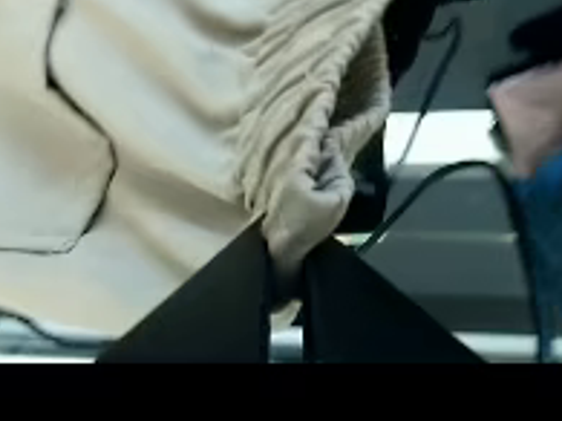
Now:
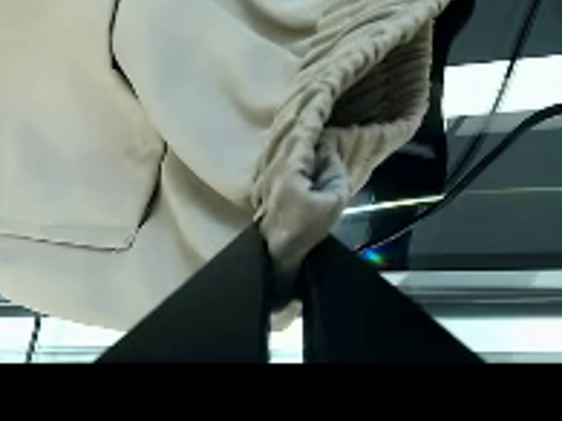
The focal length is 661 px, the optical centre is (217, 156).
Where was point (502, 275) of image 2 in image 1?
hidden
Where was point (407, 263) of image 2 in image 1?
hidden
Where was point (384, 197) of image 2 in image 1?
hidden
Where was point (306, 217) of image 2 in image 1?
moved
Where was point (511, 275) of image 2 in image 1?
hidden
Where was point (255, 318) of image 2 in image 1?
on the gripper
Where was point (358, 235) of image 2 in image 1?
hidden
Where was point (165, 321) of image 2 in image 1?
on the gripper
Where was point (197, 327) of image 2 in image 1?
on the gripper
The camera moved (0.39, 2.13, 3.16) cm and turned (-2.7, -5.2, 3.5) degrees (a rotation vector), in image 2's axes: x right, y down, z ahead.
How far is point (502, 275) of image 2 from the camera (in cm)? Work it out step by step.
Same point in image 1: hidden, so can't triangulate
Depth by eye ≈ 37.7 cm
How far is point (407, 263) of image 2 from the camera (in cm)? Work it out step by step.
Same point in image 1: hidden, so can't triangulate
Depth by eye ≈ 38.7 cm
